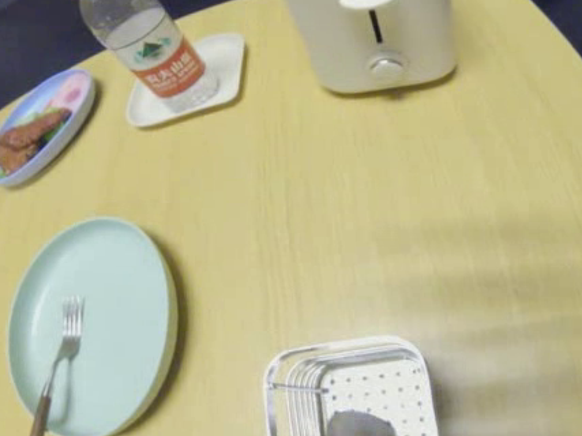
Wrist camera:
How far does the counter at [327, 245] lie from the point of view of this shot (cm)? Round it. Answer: 32 centimeters
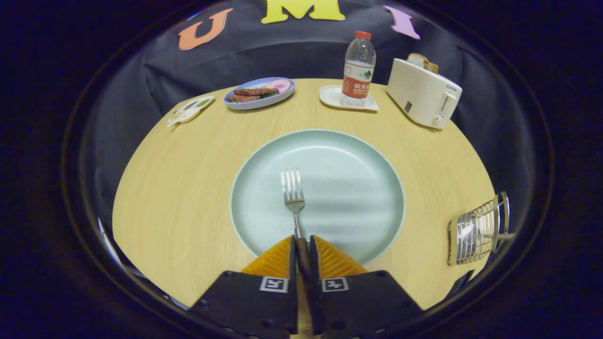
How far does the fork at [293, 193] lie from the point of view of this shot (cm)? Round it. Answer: 18 centimeters
